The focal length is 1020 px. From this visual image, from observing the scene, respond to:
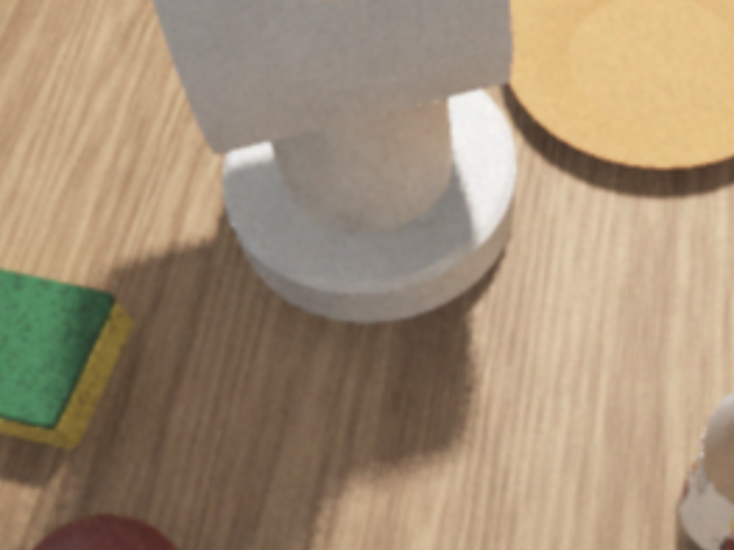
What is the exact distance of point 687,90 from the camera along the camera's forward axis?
538mm

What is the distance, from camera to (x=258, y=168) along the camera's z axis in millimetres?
508

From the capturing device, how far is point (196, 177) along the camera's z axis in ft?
1.823

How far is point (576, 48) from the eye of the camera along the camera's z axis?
22.14 inches

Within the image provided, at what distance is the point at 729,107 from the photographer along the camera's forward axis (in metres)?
0.525

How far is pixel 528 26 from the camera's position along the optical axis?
56.2 cm

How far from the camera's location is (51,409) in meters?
0.463

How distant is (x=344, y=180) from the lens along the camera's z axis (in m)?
0.447

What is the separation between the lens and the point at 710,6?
1.852 ft
